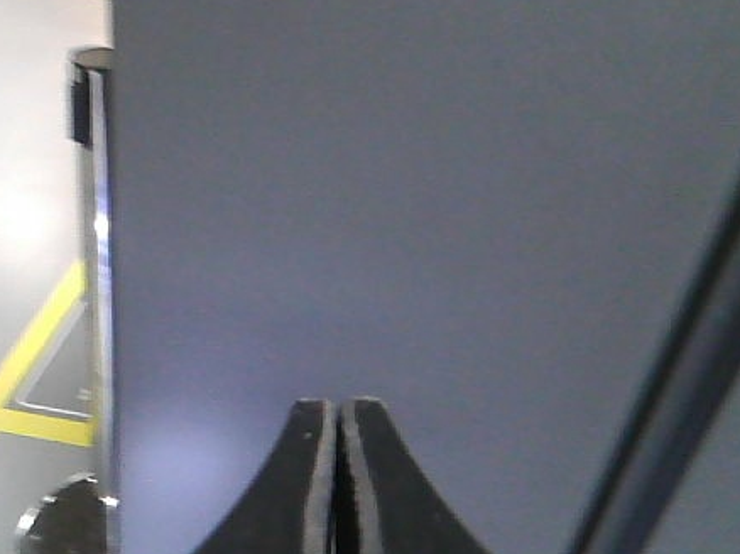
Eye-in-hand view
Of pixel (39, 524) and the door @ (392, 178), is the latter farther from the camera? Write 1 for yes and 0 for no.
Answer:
0
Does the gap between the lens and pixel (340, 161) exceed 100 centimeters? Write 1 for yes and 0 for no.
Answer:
0
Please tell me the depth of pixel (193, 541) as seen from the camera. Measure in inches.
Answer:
Around 28.4 inches.
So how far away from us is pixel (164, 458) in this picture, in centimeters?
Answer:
That's 66.6 centimeters.
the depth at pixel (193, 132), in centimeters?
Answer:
Around 50.0 centimeters.
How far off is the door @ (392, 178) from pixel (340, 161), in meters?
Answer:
Best guess: 0.033 meters.
